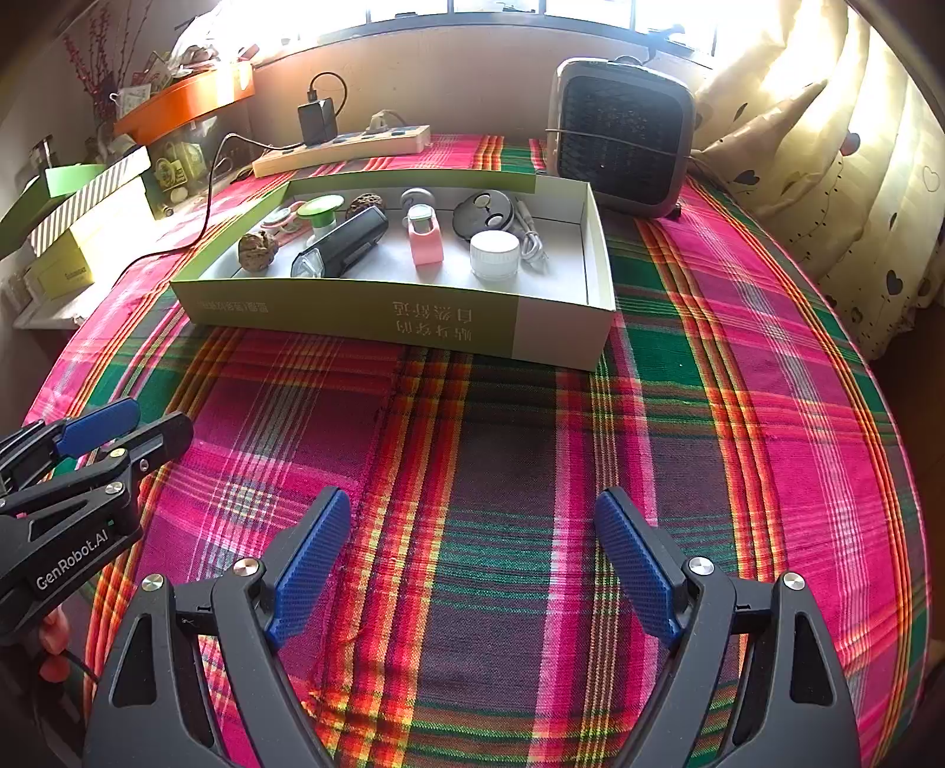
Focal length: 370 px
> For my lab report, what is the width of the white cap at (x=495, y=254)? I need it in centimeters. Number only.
2.7
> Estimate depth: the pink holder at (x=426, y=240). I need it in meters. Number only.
0.189
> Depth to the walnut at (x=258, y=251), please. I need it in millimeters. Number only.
195
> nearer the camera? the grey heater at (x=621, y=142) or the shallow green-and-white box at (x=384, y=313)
shallow green-and-white box
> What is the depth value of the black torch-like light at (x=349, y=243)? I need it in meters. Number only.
0.189
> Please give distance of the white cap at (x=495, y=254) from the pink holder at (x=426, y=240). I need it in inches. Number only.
1.6
